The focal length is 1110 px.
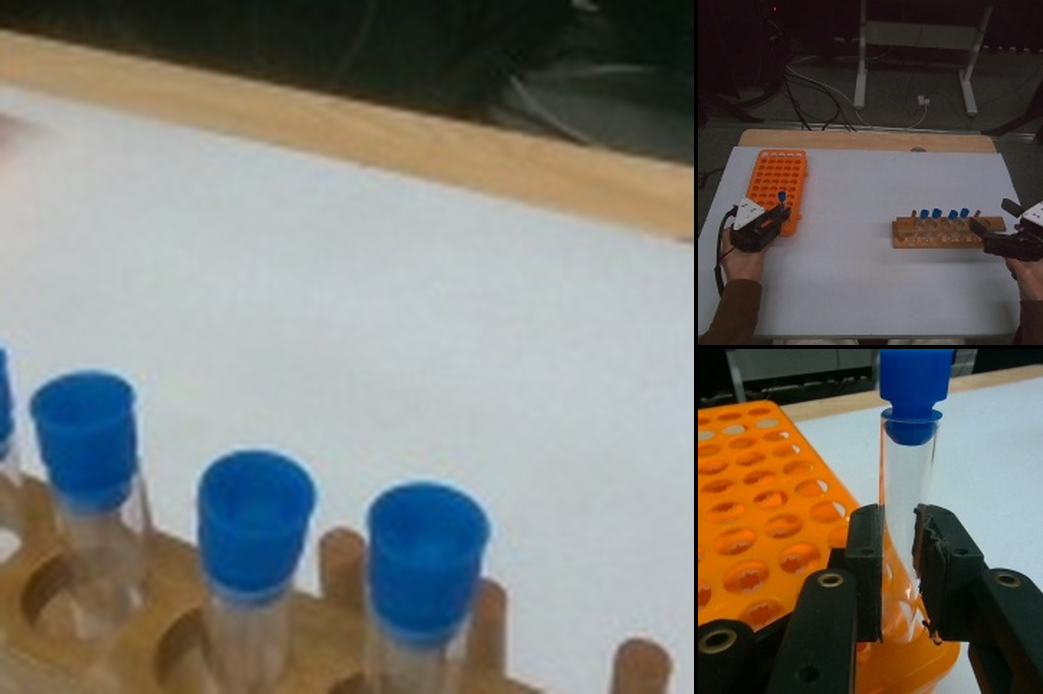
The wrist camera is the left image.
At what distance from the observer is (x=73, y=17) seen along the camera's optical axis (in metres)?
1.75

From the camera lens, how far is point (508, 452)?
34.1 cm

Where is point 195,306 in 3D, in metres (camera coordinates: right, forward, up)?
(-0.057, 0.419, 0.016)

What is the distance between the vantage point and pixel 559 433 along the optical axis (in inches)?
13.62

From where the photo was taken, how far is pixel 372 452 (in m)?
0.35

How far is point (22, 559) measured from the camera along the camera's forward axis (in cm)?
20.3

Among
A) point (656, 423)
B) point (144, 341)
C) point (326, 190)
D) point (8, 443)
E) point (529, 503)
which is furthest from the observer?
point (326, 190)

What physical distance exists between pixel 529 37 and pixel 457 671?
6.766 feet

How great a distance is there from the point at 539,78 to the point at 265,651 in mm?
2019

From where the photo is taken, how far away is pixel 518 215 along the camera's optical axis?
0.46 metres

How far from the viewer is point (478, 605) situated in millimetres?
199

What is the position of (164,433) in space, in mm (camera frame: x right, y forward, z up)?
(-59, 361, -28)

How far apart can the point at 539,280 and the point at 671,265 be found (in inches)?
2.03

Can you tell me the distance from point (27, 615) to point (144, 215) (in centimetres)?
30.5

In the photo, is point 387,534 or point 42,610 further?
point 42,610

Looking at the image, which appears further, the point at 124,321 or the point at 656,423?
the point at 124,321

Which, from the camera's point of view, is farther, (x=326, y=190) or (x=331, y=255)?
(x=326, y=190)

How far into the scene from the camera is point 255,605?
0.16 m

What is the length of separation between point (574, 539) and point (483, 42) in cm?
173.3

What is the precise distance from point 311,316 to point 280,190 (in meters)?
0.10

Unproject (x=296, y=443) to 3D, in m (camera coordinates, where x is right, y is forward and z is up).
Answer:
(-0.016, 0.353, -0.031)

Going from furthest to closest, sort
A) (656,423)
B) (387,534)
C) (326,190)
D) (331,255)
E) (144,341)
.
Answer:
1. (326,190)
2. (331,255)
3. (144,341)
4. (656,423)
5. (387,534)

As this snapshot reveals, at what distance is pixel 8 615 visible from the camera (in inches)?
7.59
